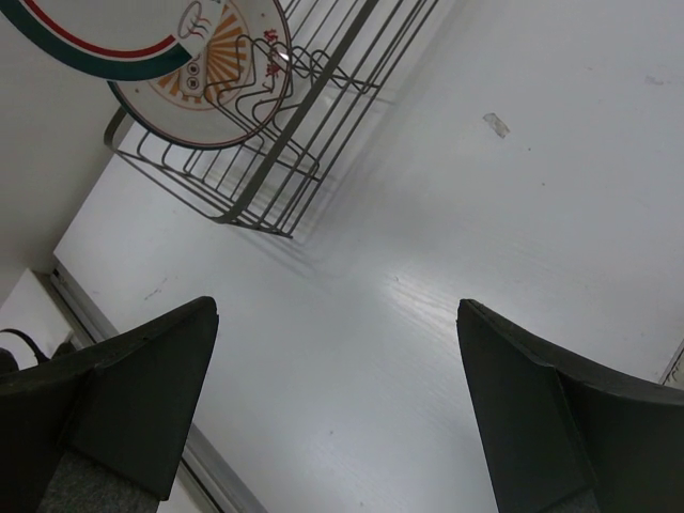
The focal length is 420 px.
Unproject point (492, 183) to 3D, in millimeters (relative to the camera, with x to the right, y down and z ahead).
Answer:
(117, -58, 347)

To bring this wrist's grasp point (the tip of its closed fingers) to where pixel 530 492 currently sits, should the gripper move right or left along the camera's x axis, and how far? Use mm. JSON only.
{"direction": "right", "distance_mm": 44}

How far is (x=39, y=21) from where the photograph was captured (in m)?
0.313

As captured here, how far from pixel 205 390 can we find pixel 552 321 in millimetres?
326

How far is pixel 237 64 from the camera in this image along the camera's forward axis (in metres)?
0.450

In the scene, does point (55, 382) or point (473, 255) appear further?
point (473, 255)

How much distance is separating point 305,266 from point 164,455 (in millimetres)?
304

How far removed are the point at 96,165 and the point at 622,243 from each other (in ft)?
2.326

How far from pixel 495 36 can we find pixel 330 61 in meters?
0.176

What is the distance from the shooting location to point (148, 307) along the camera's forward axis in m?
0.500

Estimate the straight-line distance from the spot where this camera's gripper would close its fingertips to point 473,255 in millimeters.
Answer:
213

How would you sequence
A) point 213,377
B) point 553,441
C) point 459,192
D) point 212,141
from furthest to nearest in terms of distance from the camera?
point 212,141 → point 213,377 → point 459,192 → point 553,441

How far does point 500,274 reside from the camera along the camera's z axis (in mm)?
320

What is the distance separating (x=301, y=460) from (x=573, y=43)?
420 millimetres

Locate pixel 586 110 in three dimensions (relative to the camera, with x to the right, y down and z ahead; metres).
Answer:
(0.187, -0.113, 0.330)

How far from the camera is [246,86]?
45.8 cm

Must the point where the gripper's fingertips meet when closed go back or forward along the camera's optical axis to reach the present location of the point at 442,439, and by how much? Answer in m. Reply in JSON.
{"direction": "forward", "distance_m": 0.153}

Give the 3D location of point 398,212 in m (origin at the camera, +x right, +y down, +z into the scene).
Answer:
(0.042, -0.037, 0.381)

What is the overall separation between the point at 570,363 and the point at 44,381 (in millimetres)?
101

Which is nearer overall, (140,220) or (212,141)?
(212,141)

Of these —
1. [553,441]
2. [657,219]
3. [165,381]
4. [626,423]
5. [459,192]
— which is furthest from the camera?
[459,192]

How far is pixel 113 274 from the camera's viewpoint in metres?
0.552

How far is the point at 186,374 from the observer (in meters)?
0.122

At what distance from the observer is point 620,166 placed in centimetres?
30.5

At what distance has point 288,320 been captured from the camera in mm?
399

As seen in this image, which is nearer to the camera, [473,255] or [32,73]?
[473,255]

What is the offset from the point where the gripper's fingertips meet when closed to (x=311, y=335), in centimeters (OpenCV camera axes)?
(-3.0, 5.5, 23.2)
